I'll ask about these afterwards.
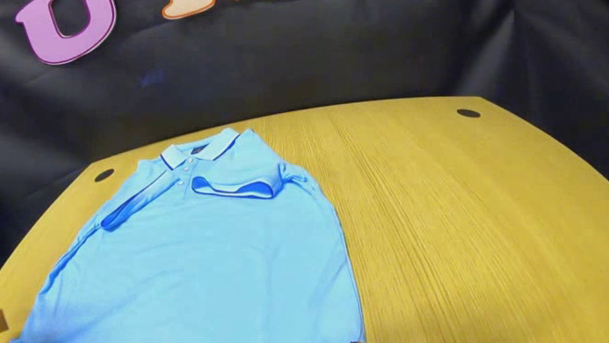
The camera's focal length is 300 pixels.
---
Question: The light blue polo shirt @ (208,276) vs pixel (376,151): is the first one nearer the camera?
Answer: Yep.

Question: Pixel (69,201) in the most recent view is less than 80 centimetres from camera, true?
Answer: Yep.

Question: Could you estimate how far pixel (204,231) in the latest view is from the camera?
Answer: 31.7 centimetres.

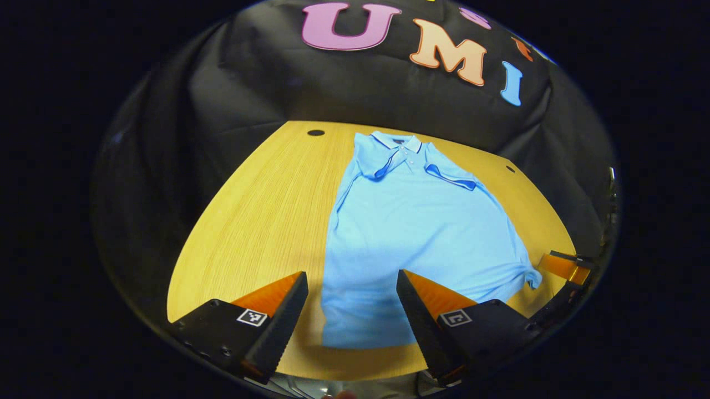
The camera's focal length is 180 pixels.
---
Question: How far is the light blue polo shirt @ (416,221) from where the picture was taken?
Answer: 27.0 centimetres.

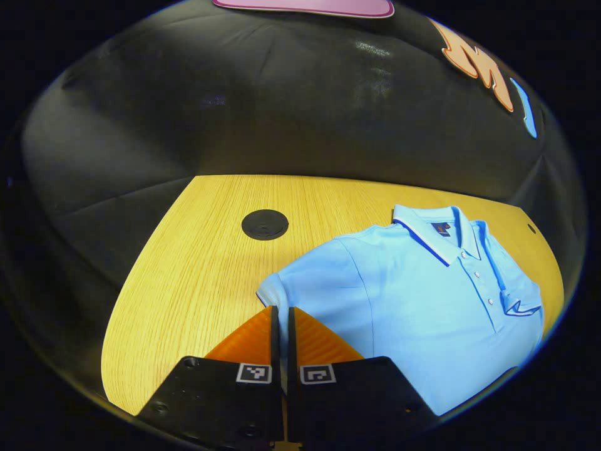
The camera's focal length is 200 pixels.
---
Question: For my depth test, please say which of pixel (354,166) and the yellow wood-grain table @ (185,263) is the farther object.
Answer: Pixel (354,166).

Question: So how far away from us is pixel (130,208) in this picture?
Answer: 24.9 centimetres.

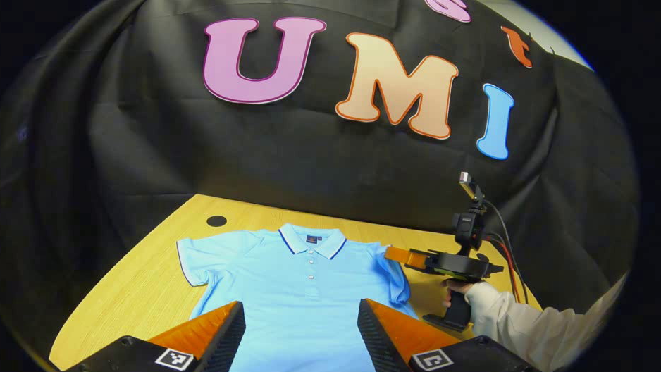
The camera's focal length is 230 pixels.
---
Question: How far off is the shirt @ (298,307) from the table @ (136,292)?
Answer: 28.8 centimetres.

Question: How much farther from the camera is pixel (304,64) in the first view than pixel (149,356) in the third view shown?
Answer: 54.1 centimetres.

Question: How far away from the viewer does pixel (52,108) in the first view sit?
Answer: 54.2 centimetres.

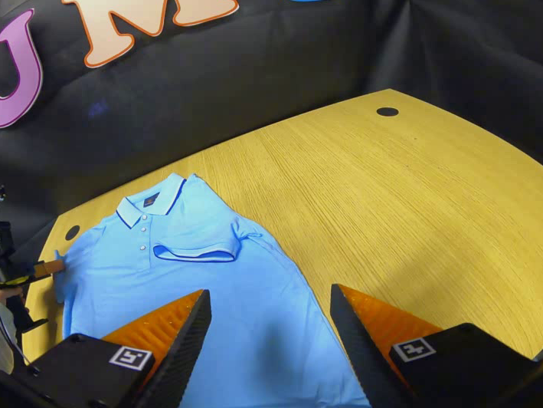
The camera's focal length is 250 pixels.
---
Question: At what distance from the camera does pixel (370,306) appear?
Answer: 11.3 centimetres.

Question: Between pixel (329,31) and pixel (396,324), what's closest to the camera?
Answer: Pixel (396,324).

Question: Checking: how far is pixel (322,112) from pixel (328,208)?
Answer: 36.7 centimetres.

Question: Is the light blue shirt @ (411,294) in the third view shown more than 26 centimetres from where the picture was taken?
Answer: Nope.

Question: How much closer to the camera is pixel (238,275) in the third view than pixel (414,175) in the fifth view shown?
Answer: 14.3 centimetres.

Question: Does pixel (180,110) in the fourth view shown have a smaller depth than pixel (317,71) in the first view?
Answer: Yep.

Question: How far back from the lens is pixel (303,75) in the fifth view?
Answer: 52.9 centimetres.

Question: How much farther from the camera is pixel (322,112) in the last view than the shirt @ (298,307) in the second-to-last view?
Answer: 26.3 centimetres.

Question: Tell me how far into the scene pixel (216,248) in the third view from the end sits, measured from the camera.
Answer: 20.4 centimetres.

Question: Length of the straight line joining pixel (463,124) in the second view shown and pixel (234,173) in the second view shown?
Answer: 78.4 centimetres.

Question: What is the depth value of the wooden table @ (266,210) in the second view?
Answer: 24.7 centimetres.

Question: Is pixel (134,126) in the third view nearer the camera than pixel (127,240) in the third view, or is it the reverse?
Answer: Pixel (134,126) in the third view.

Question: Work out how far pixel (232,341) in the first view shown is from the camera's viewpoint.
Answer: 18.3 centimetres.

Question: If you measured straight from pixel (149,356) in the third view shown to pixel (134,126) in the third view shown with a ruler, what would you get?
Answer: 33.0 centimetres.

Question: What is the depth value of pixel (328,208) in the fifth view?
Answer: 32.8 centimetres.

